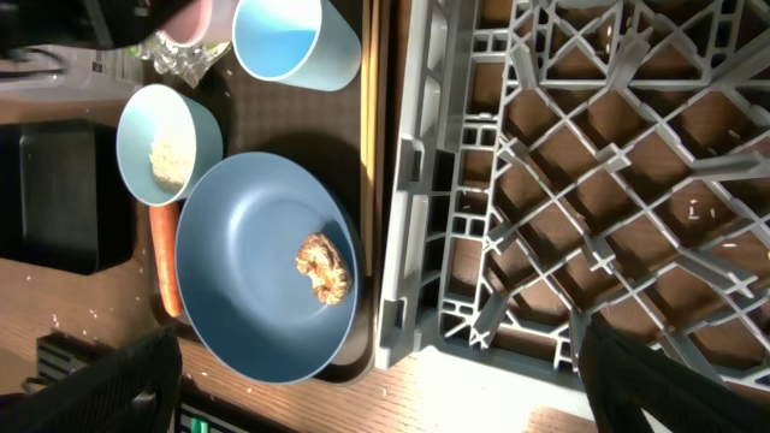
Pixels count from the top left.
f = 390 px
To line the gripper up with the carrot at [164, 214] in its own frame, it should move 234 millimeters to the left and 101 millimeters down.
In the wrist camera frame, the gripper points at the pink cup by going up.
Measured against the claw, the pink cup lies left.
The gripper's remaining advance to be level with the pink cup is 250 millimeters.
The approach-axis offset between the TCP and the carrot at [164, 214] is 303 millimeters.
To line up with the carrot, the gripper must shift left.
